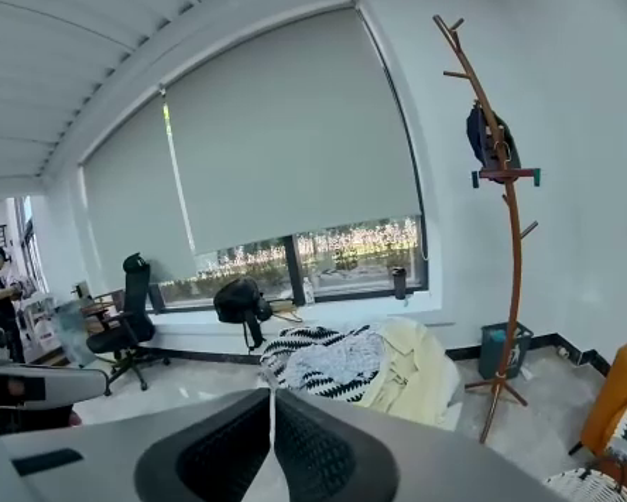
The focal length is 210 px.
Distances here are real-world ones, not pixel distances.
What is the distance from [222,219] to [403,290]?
1.403 metres

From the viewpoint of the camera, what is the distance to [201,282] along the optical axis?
72.63 inches

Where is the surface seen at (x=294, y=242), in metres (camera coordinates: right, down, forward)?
(-0.134, -0.062, 1.535)

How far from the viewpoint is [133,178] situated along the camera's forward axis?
1663mm

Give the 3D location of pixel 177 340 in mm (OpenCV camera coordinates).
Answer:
(-1260, 807, 1619)

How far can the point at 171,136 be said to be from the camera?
1.554 meters

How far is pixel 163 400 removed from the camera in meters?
1.053

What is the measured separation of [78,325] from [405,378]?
3.337 m

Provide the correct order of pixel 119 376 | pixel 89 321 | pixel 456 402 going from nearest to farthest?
pixel 456 402 < pixel 119 376 < pixel 89 321

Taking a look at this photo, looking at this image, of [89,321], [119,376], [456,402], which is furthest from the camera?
[89,321]

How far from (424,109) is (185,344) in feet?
8.048

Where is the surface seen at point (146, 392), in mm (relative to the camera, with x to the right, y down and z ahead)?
(-1300, 1090, 1132)

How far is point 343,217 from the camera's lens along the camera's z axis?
1.401m

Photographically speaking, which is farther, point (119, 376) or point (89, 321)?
point (89, 321)

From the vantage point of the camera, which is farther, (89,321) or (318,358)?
(89,321)

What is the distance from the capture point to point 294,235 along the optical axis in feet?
5.046

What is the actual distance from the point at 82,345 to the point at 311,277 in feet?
9.535

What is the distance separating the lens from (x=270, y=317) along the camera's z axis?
1423mm

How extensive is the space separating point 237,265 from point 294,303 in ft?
1.971

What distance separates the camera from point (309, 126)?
4.515 feet

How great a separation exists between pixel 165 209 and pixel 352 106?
1680 millimetres

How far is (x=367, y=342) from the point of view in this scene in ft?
2.730
